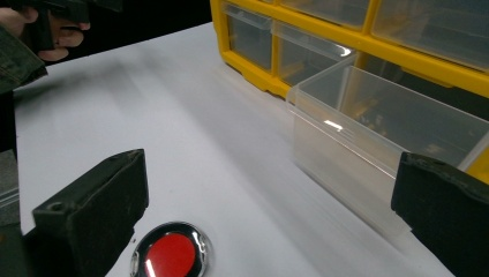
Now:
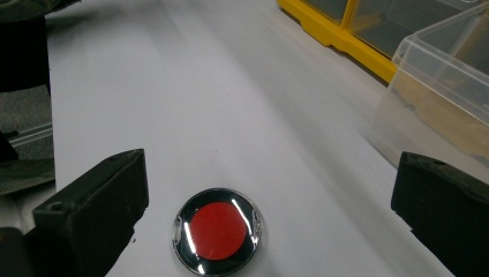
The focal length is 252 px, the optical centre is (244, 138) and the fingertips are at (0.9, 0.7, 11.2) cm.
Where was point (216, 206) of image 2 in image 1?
[169, 238]
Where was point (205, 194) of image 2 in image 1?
[160, 229]
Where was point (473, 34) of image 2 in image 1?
[349, 78]
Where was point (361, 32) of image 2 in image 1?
[288, 78]
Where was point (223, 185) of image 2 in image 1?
[175, 219]
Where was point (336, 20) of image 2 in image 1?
[267, 69]
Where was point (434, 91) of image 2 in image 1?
[317, 128]
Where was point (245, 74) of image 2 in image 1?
[195, 122]
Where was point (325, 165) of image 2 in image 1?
[263, 191]
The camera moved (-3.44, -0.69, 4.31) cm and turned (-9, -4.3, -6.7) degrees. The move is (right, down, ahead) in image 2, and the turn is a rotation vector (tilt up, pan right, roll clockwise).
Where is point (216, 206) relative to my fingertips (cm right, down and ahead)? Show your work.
Same point in image 1: (169, 238)
Lens distortion: small
With the camera's turn undone = (169, 238) rotated by (9, 4.3, 6.7) degrees = (184, 186)
Parallax in x = 184 - 216 = -32 px
Pixels from centre = 184 - 244 = -60 px
Depth = (focal length * move right - pixels from centre * move ahead) / parallax = (252 * (-3.44) - (-60) * 4.31) / (-32) = (-866.88 - (-258.6)) / (-32) = -608.28 / (-32) = 19.0 cm
Right of the camera = (x - centre x) * depth / focal length = (216 - 244) * 19.0 / 252 = -2.1 cm
Down from the camera = (y - centre y) * depth / focal length = (206 - 138) * 19.0 / 252 = 5.1 cm
Offset = (right, down, depth) - fingertips = (-2.1, 5.1, 19.0) - (0.9, 0.7, 11.2) = (-3.0, 4.4, 7.8) cm
Between the fingers? no
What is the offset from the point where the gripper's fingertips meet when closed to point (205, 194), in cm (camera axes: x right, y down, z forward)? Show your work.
Same point in image 1: (160, 229)
Lens distortion: small
With the camera's turn undone = (160, 229) rotated by (9, 4.3, 6.7) degrees = (176, 176)
Parallax in x = 176 - 205 = -29 px
Pixels from centre = 176 - 244 = -68 px
Depth = (focal length * move right - pixels from centre * move ahead) / parallax = (252 * (-3.44) - (-68) * 4.31) / (-29) = (-866.88 - (-293.08)) / (-29) = -573.8 / (-29) = 19.8 cm
Right of the camera = (x - centre x) * depth / focal length = (205 - 244) * 19.8 / 252 = -3.1 cm
Down from the camera = (y - centre y) * depth / focal length = (194 - 138) * 19.8 / 252 = 4.4 cm
Offset = (right, down, depth) - fingertips = (-3.1, 4.4, 19.8) - (0.9, 0.7, 11.2) = (-4.0, 3.7, 8.6) cm
Between the fingers? no
